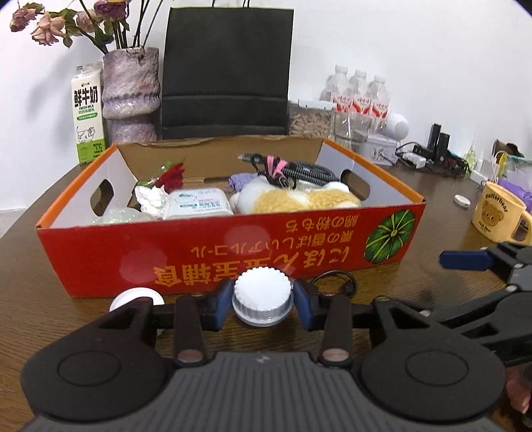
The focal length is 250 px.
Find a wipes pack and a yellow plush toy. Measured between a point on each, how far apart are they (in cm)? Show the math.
Wipes pack: pixel (198, 204), depth: about 21.7 cm
Yellow plush toy: pixel (299, 199), depth: about 20.2 cm
Gap in the image plane: about 8.8 cm
Depth gap = 21.7 - 20.2 = 1.5 cm
Straight-line distance = sqrt(gap in the image plane^2 + depth gap^2) = sqrt(8.8^2 + 1.5^2) = 8.9 cm
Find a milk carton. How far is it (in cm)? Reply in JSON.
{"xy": [87, 113], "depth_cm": 40.7}
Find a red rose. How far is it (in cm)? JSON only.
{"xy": [171, 176], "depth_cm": 29.2}
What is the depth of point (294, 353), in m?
0.060
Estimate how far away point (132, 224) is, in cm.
13.6
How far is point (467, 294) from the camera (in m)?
0.190
